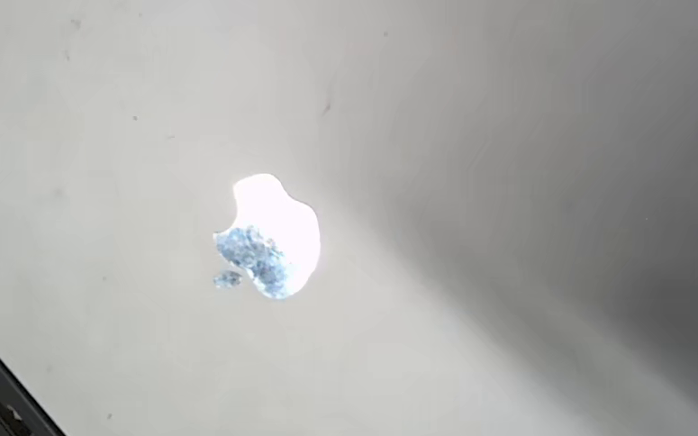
<question>What's the z-distance of the spot at pixel (26, 4) from the camera? (in m) Leave out the unit.</question>
<answer>0.187</answer>
<question>Say the depth of the spot at pixel (541, 197). (in m) Leave out the unit.</question>
<answer>0.157</answer>
<question>Could you estimate how far the spot at pixel (243, 135) is from the camera? (in m) Leave out the unit.</question>
<answer>0.174</answer>
<question>I'd like the distance from the camera to the spot at pixel (372, 320). (in m) Leave out the unit.</question>
<answer>0.171</answer>
<question>So is the spot at pixel (523, 355) further from the camera than 0.13 metres, would you say?</question>
<answer>Yes.</answer>
<question>Find out if the spot at pixel (687, 374) is farther than 0.4 metres from the camera</question>
<answer>No.</answer>
<question>Tell me the distance between the camera and the spot at pixel (243, 50). (in m) Leave out the unit.</question>
<answer>0.171</answer>
<question>how far the spot at pixel (243, 135) from the spot at pixel (541, 197)
(in m) Leave out the unit.</question>
<answer>0.082</answer>
